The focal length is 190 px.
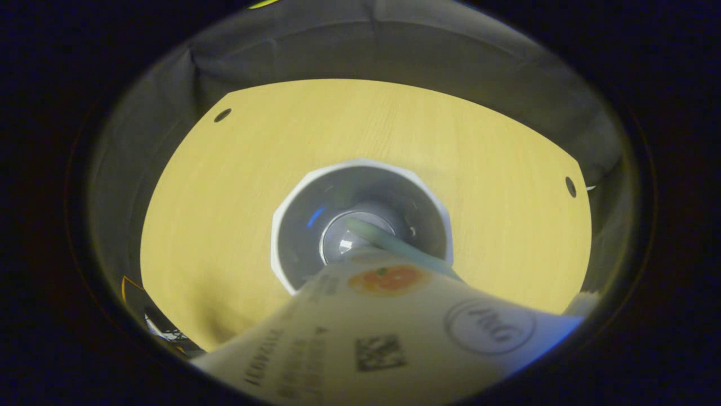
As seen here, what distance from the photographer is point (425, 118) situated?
0.817 feet

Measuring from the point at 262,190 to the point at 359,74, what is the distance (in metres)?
0.387

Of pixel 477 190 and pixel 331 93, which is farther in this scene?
pixel 331 93

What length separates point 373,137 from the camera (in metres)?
0.236

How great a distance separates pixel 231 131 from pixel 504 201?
495mm

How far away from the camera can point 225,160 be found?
24.0 cm

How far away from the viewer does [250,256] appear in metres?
0.185

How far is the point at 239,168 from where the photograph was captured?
9.07 inches

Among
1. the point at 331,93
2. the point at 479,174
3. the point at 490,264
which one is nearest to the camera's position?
the point at 490,264

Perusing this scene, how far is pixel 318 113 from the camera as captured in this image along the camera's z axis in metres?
0.264

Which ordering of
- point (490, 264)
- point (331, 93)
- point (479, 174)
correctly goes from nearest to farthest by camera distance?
point (490, 264) → point (479, 174) → point (331, 93)

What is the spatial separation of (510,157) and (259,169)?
0.400 m

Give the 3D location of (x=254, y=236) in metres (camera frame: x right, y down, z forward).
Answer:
(-0.132, 0.039, 0.194)

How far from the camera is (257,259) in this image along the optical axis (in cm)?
18.4

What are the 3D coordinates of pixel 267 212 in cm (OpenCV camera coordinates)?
(-11.5, 0.6, 20.3)

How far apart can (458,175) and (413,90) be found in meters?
0.239

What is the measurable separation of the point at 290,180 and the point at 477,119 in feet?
1.133

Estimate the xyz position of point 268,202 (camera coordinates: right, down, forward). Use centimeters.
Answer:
(-11.7, -0.8, 20.8)

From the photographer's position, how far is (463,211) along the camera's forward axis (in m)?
0.192

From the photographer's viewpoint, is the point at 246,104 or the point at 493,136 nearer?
the point at 493,136

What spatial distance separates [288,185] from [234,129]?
23.0cm

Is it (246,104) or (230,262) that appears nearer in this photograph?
(230,262)

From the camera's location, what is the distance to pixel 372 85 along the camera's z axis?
29.6 cm
